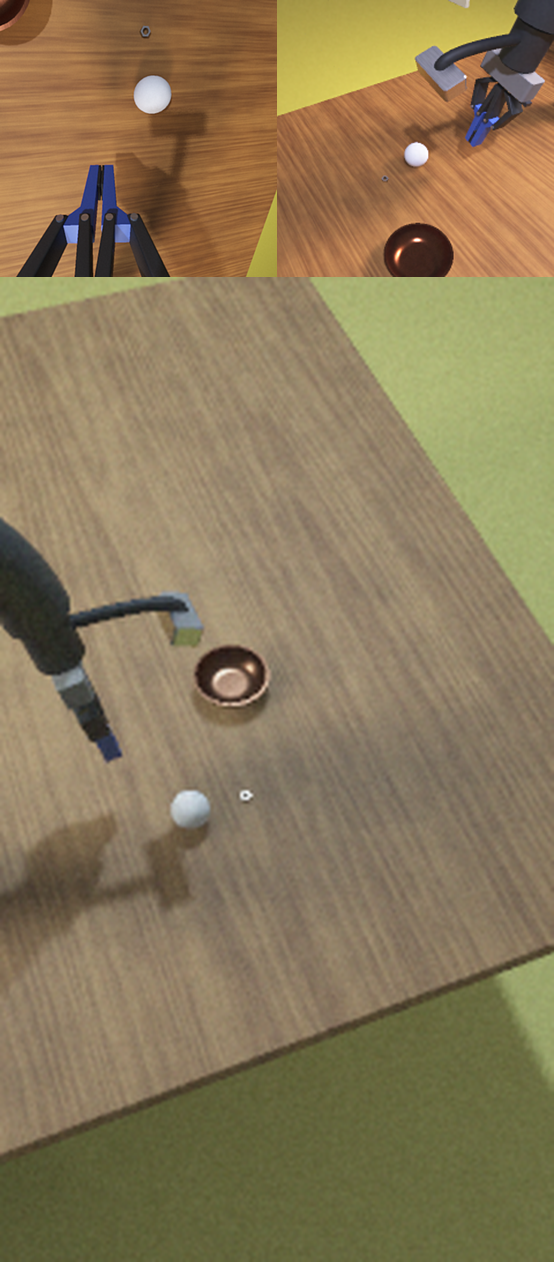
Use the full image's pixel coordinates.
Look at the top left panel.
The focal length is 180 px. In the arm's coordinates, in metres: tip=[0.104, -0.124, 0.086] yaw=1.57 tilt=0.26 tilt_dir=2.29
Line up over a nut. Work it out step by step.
Nut: pixel (146, 29)
Spot straight below the gripper: (94, 144)
Offset right in the picture ≈ 0.062 m
Offset up in the picture ≈ 0.128 m
Picture right, in the arm's axes = (cos(yaw), sin(yaw)) = (cos(1.57), sin(1.57)) = (0.001, 1.000)
Picture up, in the arm's axes = (-sin(yaw), cos(yaw)) = (-1.000, 0.001)
Move = offset right * picture right + offset up * picture up = 0.062 * (0.001, 1.000) + 0.128 * (-1.000, 0.001) = (-0.128, 0.062) m
Target = tip + move = (0.104, -0.124) + (-0.128, 0.062) = (-0.024, -0.062) m
Length of the move = sqrt((-0.128)^2 + 0.062^2) = 0.142 m
Lined up already (within 0.02 m)? 0.142 >= 0.02, so no
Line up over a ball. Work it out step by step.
Ball: pixel (152, 94)
Spot straight below the gripper: (94, 144)
Offset right in the picture ≈ 0.058 m
Offset up in the picture ≈ 0.064 m
Picture right, in the arm's axes = (cos(yaw), sin(yaw)) = (cos(1.57), sin(1.57)) = (0.001, 1.000)
Picture up, in the arm's axes = (-sin(yaw), cos(yaw)) = (-1.000, 0.001)
Move = offset right * picture right + offset up * picture up = 0.058 * (0.001, 1.000) + 0.064 * (-1.000, 0.001) = (-0.064, 0.058) m
Target = tip + move = (0.104, -0.124) + (-0.064, 0.058) = (0.040, -0.066) m
Length of the move = sqrt((-0.064)^2 + 0.058^2) = 0.086 m
Lined up already (within 0.02 m)? 0.086 >= 0.02, so no
